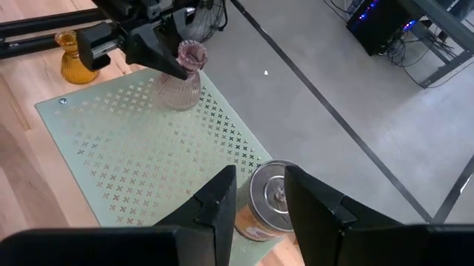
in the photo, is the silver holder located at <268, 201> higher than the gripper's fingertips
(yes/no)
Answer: No.
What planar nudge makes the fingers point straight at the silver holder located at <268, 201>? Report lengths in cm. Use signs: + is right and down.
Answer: (1.6, 9.2)
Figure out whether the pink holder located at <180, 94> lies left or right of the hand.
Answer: left
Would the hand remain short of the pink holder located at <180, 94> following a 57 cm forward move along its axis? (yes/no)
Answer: No.
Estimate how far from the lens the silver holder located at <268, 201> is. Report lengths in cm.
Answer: 23.8
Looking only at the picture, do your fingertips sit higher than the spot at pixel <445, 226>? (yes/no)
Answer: Yes.
